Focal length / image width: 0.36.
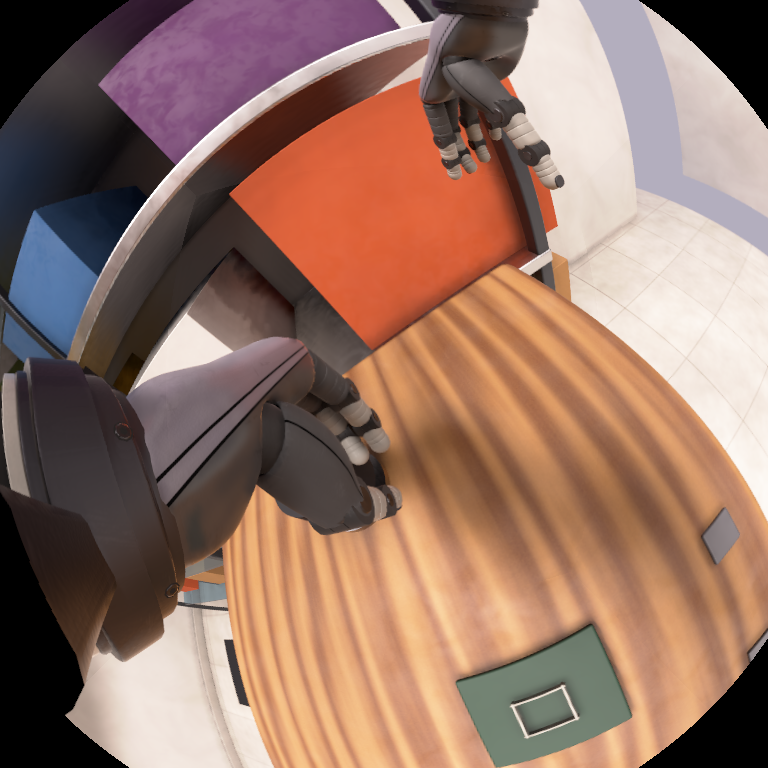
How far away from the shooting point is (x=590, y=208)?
103.6 cm

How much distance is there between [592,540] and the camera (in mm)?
127

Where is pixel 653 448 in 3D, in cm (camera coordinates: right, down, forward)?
(19.5, 4.7, 12.9)

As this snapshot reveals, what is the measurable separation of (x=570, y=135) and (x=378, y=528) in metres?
1.689

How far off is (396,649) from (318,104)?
0.707 meters

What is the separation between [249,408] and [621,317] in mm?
1498

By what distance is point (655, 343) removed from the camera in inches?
31.41

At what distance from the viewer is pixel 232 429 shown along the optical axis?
0.055 metres

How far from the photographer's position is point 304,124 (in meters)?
0.386

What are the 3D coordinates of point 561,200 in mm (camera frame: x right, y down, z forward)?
(895, -925, 981)

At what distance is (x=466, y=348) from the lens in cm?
27.3

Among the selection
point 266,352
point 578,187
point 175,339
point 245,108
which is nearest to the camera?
point 266,352

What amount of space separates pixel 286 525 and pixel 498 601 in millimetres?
228

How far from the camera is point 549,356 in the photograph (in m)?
0.218

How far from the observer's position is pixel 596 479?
0.483ft

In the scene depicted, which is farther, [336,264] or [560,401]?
[336,264]

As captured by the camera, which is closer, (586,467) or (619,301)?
(586,467)

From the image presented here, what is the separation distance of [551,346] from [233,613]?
472 millimetres

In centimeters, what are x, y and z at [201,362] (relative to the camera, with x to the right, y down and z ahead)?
(-32.6, -3.8, 42.1)

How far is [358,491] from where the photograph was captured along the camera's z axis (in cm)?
9.6

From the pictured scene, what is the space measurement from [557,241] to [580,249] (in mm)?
244

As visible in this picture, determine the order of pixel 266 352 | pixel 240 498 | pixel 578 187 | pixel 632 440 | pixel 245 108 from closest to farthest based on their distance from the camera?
pixel 240 498 < pixel 266 352 < pixel 632 440 < pixel 245 108 < pixel 578 187

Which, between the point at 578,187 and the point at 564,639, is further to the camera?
the point at 578,187
